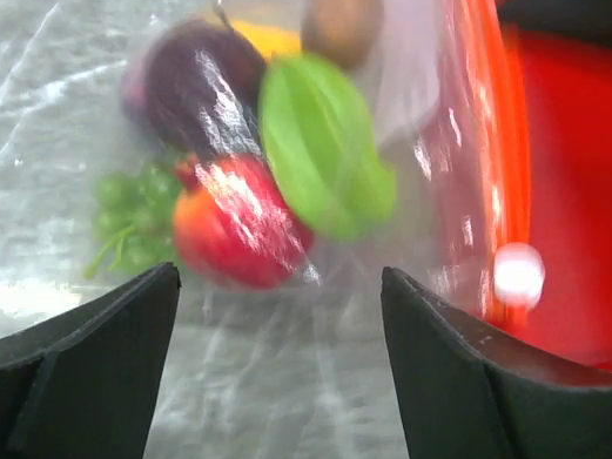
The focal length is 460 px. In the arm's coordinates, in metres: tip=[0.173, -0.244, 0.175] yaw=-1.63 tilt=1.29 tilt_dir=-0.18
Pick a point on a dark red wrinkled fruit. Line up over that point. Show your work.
Dark red wrinkled fruit: at (203, 74)
Spot straight below the gripper: (189, 338)
Offset right in the image ≈ -0.025 m (measured in the arm's xy plane; from this camera angle, the point appears right of the landing spot)
Offset up in the image ≈ 0.111 m
Image right, in the arm's axes = (cos(yaw), sin(yaw)) = (cos(-1.63), sin(-1.63)) = (-0.059, -0.998)
Image up, in the arm's axes = (-sin(yaw), cos(yaw)) = (0.998, -0.059)
Move = offset right × image right + offset up × image up = -0.025 × (-0.059, -0.998) + 0.111 × (0.998, -0.059) = (0.112, 0.018) m
New position = tip + move = (0.173, -0.244) + (0.112, 0.018) = (0.285, -0.226) m
Distance to move = √(0.112² + 0.018²) = 0.113 m
Lined up before the move (within 0.02 m)? 0.113 ≥ 0.02, so no
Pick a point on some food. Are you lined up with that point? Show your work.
Food: at (237, 235)
Spot straight below the gripper: (189, 338)
Offset right in the image ≈ 0.001 m
Offset up in the image ≈ 0.035 m
Image right, in the arm's axes = (cos(yaw), sin(yaw)) = (cos(-1.63), sin(-1.63)) = (-0.059, -0.998)
Image up, in the arm's axes = (-sin(yaw), cos(yaw)) = (0.998, -0.059)
Move = offset right × image right + offset up × image up = 0.001 × (-0.059, -0.998) + 0.035 × (0.998, -0.059) = (0.035, -0.003) m
New position = tip + move = (0.173, -0.244) + (0.035, -0.003) = (0.208, -0.247) m
Distance to move = √(0.035² + (-0.003)²) = 0.035 m
Lined up (within 0.02 m)? 0.035 ≥ 0.02, so no
